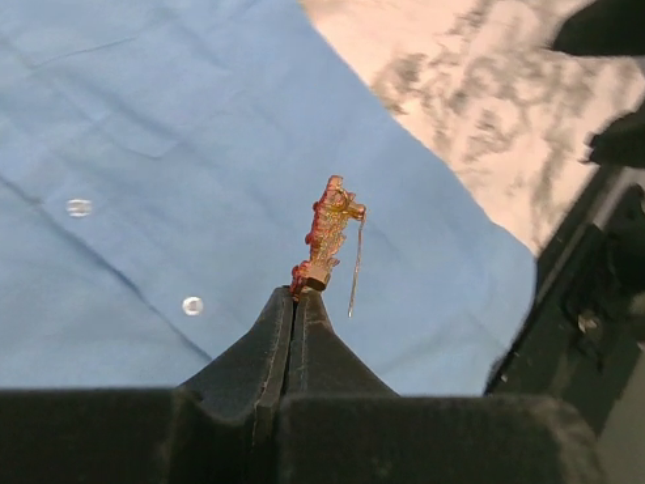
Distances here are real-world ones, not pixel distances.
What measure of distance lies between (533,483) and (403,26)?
0.460m

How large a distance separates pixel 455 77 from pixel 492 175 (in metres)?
0.095

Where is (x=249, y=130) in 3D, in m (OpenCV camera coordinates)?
(-0.050, -0.076, 0.346)

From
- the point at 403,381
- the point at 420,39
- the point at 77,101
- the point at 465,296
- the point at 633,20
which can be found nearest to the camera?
the point at 633,20

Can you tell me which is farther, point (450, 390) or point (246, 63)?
point (450, 390)

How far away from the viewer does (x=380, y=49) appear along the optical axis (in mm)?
423

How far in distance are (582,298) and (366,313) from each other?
24.2cm

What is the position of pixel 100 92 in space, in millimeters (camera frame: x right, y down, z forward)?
(-133, -90, 303)

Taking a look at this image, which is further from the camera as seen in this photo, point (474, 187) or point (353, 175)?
point (474, 187)

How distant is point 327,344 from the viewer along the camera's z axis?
0.332 feet

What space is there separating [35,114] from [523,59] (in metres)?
0.443

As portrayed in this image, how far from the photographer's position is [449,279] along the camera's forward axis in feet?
1.325

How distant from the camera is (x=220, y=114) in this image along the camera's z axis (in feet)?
1.106

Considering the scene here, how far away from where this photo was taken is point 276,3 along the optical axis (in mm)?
375

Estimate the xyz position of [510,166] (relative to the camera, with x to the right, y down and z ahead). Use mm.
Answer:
(175, -70, 475)

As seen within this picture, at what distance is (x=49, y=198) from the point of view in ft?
0.915

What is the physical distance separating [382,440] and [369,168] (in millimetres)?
366

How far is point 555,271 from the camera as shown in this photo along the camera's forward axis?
0.479 m

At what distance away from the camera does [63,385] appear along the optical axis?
266 mm

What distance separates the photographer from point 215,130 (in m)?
0.334

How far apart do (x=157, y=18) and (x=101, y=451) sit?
0.347m

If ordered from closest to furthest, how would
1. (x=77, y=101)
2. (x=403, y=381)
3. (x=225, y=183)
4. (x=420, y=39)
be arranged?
(x=77, y=101) → (x=225, y=183) → (x=403, y=381) → (x=420, y=39)

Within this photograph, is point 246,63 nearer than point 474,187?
Yes
